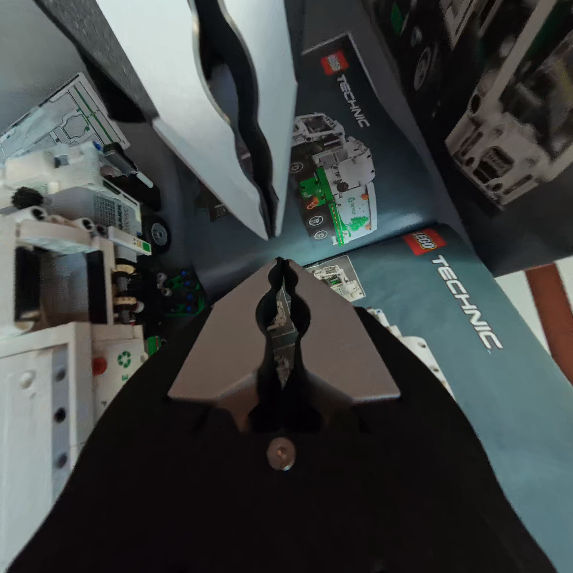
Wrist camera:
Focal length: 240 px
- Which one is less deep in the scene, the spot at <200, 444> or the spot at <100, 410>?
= spot at <200, 444>
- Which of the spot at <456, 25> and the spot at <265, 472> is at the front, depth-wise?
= spot at <265, 472>
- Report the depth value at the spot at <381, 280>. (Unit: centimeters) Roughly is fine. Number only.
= 16
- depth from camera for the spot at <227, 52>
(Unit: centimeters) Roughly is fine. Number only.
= 9
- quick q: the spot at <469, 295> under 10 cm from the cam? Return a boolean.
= false
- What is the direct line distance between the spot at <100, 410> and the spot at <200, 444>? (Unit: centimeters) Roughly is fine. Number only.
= 9
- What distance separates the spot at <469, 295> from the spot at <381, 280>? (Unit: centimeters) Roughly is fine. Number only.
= 5
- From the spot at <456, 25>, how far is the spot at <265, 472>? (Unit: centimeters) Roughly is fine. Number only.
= 22
